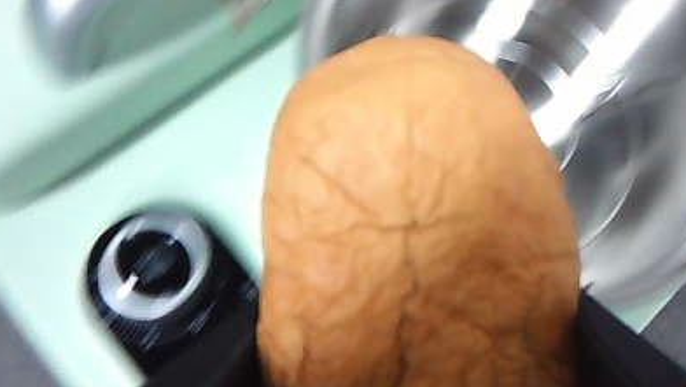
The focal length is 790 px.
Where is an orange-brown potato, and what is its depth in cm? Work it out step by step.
Pixel: (422, 254)
Edge pixels: (262, 302), (577, 293)
Size in the image = √((577 - 262)² + (302 - 293)²) = 315 px
True size ≈ 4.4 cm
Distance = focal length × true size / size in the image = 790 × 4.4 / 315 = 11.0 cm
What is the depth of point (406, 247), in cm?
10.1
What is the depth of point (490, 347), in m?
0.103
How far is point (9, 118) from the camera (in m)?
0.257
